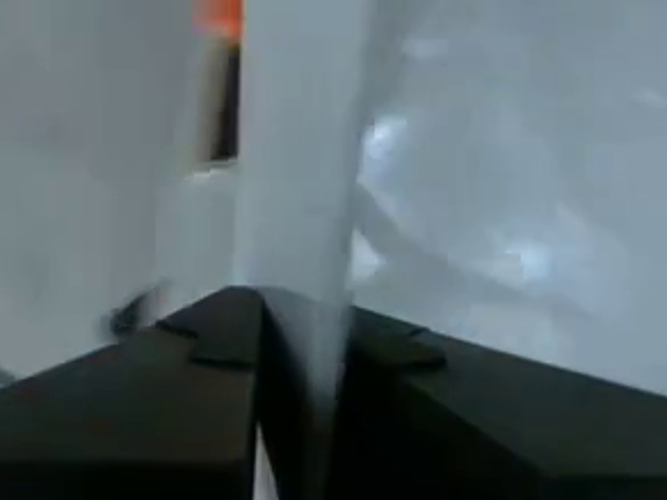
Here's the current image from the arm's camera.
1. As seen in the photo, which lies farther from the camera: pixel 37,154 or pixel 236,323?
pixel 37,154
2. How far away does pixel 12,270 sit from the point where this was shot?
approximately 1.40 meters
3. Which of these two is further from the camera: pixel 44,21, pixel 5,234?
pixel 5,234
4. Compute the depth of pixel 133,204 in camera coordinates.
approximately 1.25 meters
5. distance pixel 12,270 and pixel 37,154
approximately 0.27 meters
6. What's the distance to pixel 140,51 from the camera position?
approximately 1.15 meters
